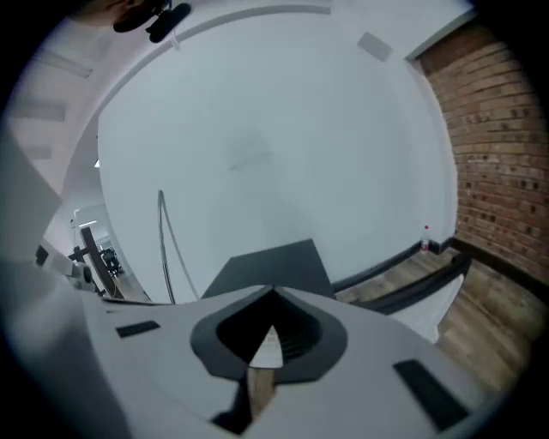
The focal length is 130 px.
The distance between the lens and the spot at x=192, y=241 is 66.5 cm.
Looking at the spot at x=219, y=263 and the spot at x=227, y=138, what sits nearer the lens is the spot at x=227, y=138.
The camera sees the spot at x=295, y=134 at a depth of 53.3 cm.
